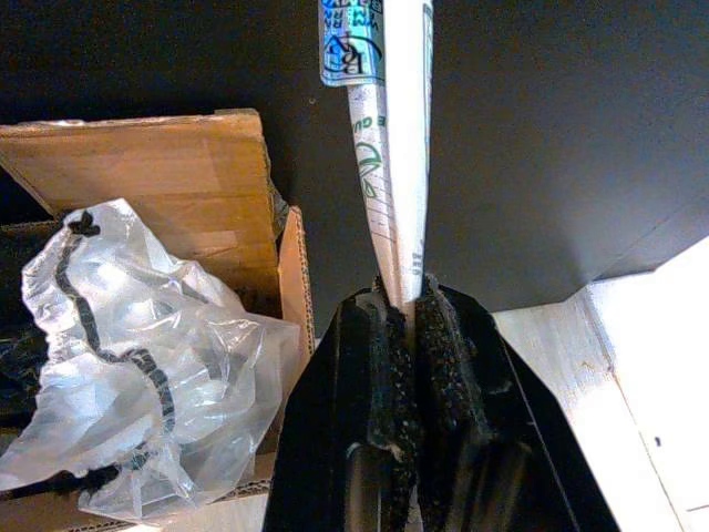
1. how far away is pixel (615, 372) from the camera in this shot
(Unit: centimetres) Leave out the unit.
70.4
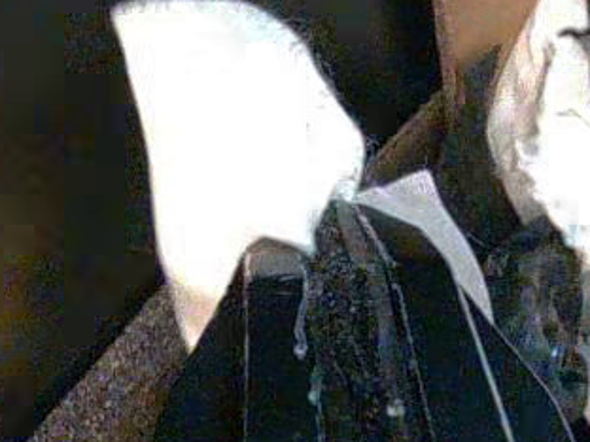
2. how far away is the white paper scrap at (225, 146) from the camera in this shot
(Unit: centimetres) Leave out the unit.
10.3
